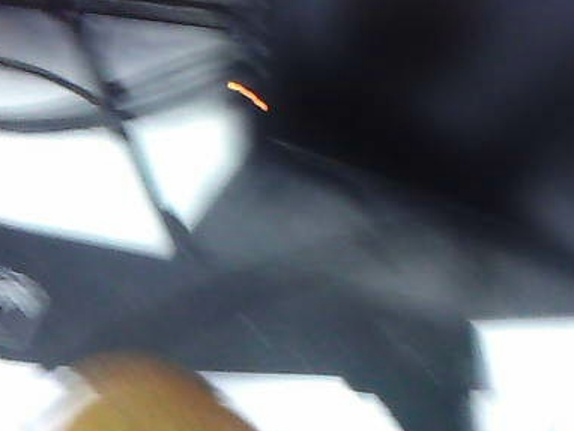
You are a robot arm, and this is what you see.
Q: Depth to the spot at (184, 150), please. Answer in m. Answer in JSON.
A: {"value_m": 0.303}
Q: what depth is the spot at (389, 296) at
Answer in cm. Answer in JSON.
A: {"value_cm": 26.0}
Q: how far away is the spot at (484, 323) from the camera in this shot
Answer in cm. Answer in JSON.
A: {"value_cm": 25.4}
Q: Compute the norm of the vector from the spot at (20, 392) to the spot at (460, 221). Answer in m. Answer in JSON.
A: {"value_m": 0.170}
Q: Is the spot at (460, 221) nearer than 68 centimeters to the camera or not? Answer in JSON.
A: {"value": true}
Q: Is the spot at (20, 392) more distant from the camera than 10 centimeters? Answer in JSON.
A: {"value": true}
